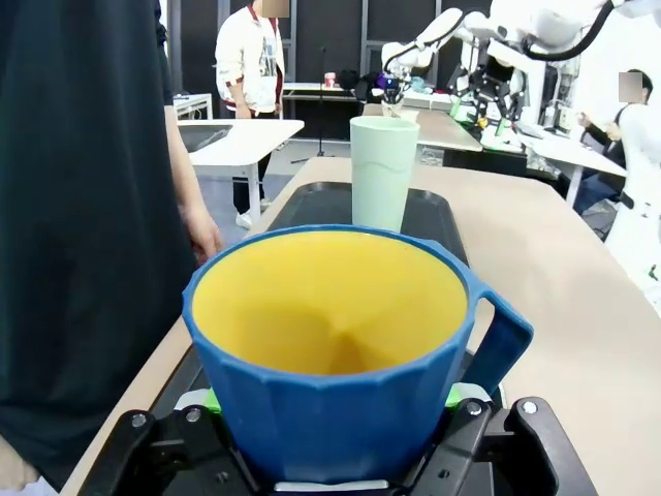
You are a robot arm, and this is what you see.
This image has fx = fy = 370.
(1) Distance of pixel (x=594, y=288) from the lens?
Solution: about 41.7 centimetres
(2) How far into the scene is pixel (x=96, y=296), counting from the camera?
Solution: about 28.2 centimetres
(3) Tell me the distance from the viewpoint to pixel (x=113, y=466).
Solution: about 7.2 centimetres
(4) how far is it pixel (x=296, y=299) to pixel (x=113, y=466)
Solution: about 8.3 centimetres
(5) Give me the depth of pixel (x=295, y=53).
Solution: about 425.1 centimetres
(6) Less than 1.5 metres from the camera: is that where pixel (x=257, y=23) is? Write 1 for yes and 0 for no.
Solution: 0
